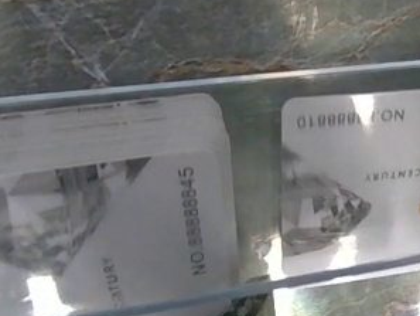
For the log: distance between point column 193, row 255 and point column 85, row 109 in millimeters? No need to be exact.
34 mm
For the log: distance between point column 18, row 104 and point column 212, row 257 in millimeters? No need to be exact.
46 mm
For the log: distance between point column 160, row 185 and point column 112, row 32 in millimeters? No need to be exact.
31 mm
